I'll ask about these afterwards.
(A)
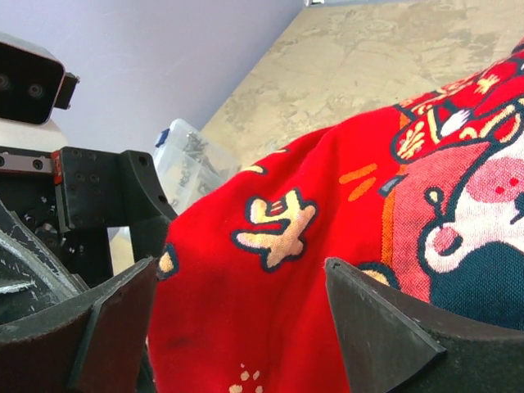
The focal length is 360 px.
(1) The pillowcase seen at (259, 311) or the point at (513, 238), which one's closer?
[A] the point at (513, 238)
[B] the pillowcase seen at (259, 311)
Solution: A
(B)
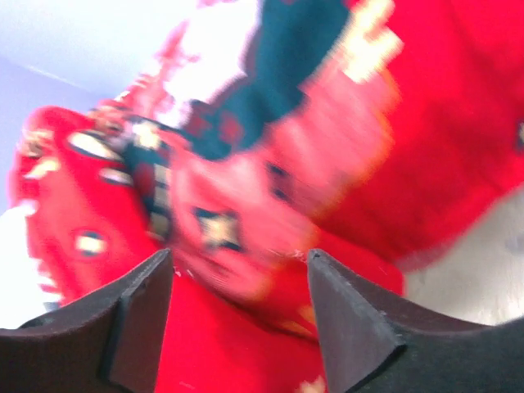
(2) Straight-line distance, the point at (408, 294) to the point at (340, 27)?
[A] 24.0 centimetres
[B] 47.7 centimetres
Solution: A
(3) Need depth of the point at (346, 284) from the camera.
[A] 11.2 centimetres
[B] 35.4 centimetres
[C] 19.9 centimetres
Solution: A
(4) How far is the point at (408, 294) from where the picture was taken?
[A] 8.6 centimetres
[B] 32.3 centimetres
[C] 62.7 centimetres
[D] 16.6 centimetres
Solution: B
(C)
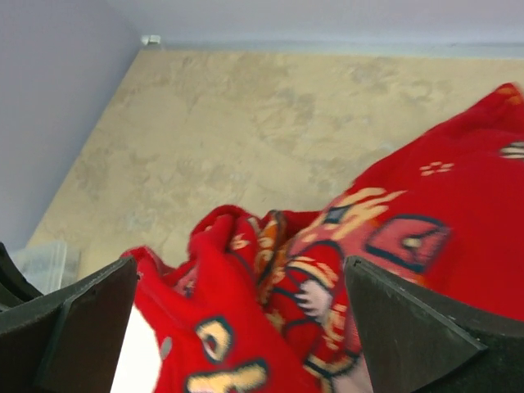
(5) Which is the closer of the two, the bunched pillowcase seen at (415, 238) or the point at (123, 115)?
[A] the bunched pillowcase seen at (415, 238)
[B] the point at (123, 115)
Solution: A
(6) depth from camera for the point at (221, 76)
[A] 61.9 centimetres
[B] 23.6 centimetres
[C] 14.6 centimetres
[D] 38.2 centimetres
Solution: A
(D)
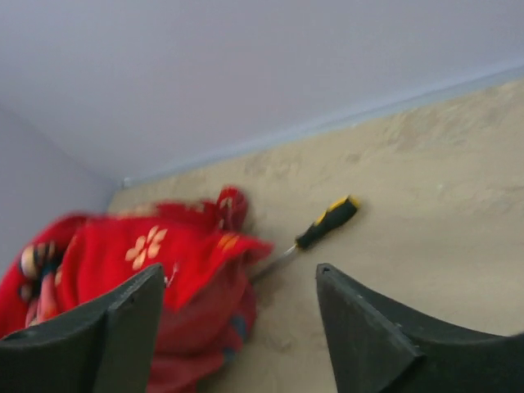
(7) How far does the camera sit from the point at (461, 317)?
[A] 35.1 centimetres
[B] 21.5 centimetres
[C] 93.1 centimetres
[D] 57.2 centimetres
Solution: A
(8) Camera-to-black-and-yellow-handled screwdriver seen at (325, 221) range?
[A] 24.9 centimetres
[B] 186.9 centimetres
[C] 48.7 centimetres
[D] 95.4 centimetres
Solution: C
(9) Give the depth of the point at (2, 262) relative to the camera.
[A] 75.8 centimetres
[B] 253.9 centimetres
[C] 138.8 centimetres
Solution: A
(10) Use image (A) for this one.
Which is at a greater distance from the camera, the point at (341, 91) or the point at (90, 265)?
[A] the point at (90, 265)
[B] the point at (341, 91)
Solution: B
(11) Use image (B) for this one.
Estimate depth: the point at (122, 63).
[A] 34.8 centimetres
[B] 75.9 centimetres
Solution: B
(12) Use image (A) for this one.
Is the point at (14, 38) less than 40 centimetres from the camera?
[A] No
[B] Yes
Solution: B
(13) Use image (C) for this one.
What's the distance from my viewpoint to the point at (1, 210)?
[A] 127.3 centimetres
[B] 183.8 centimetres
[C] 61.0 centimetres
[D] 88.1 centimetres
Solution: C
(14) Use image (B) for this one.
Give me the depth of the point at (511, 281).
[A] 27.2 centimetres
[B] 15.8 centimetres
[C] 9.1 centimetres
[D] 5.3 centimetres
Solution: A
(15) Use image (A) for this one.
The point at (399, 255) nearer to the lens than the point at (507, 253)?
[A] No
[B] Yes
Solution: A
